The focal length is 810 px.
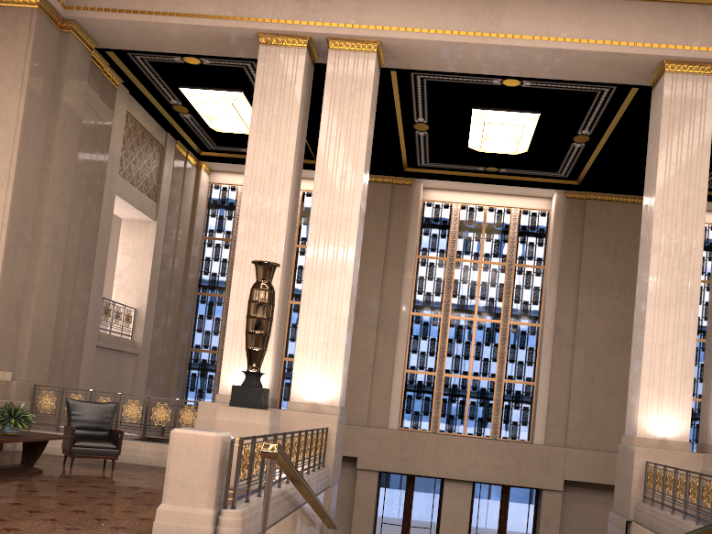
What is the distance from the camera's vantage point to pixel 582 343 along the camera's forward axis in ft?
57.3

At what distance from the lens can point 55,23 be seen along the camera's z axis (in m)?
12.3

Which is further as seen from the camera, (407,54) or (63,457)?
(407,54)

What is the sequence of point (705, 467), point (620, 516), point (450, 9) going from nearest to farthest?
point (705, 467) < point (620, 516) < point (450, 9)

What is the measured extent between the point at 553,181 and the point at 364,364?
5794 mm

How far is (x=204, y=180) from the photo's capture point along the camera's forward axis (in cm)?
1933

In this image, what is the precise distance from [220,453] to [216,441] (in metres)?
0.11

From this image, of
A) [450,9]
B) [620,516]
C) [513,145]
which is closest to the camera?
[620,516]

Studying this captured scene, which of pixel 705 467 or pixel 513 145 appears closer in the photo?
pixel 705 467

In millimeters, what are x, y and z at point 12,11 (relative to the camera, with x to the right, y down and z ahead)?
(-4803, -3547, 11854)

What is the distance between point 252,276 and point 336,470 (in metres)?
3.00

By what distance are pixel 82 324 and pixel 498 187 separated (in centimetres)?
954

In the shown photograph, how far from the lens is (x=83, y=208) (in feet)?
44.2

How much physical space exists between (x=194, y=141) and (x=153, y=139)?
5.33 feet

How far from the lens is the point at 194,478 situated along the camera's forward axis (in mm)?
5853

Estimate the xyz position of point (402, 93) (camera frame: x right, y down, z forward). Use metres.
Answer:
(0.81, -2.94, 14.18)

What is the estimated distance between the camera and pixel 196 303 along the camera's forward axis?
19177 mm

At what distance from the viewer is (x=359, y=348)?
17.9m

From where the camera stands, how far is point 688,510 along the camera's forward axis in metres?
10.1

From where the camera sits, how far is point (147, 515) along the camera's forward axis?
681 centimetres

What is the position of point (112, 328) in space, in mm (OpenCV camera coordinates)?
(-4970, 1264, 16569)

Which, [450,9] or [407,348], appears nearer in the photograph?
[450,9]

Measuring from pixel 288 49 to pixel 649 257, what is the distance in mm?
5938
